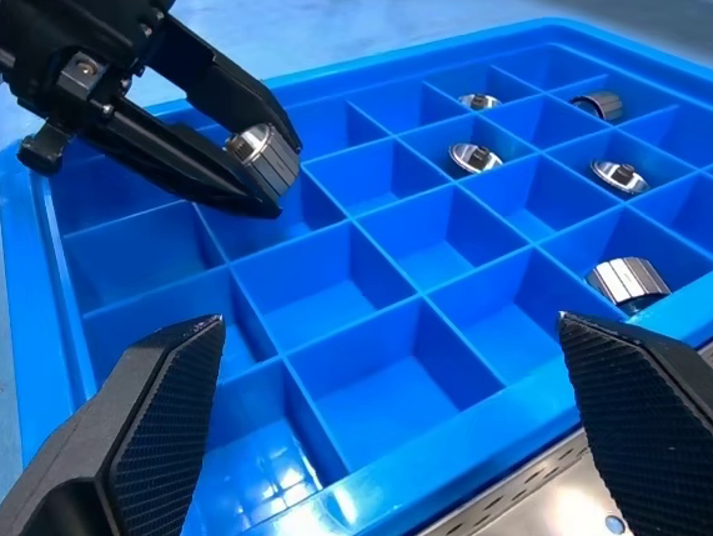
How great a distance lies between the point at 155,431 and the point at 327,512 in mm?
58

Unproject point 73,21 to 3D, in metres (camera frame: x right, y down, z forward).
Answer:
(-0.087, -0.075, 0.146)

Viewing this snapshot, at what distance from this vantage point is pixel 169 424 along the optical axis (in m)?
0.073

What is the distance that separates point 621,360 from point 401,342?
115 millimetres

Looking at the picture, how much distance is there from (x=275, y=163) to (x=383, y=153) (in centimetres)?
8.1

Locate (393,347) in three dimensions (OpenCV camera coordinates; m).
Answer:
(0.014, 0.031, 0.195)

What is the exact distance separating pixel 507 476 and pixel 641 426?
2.59 inches

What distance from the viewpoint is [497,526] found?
163mm

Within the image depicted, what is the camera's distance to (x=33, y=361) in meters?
0.137

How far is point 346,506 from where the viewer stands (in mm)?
113

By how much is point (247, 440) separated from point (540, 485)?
0.338 feet

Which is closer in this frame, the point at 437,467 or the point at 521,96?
the point at 437,467

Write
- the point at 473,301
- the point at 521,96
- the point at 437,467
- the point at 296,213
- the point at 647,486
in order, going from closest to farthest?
the point at 647,486 → the point at 437,467 → the point at 473,301 → the point at 296,213 → the point at 521,96

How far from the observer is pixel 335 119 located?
0.289 metres

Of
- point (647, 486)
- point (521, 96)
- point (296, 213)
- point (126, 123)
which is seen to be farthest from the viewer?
point (521, 96)

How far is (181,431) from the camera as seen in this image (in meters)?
0.078

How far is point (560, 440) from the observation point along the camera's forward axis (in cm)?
14.3

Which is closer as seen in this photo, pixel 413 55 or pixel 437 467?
pixel 437 467

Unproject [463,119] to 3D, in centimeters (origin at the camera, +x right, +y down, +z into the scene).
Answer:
(6.0, -8.4, 28.2)

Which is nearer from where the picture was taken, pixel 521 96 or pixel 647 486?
pixel 647 486

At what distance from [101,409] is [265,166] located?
0.147 metres

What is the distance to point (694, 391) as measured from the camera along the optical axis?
0.232 feet

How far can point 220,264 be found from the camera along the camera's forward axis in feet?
0.672
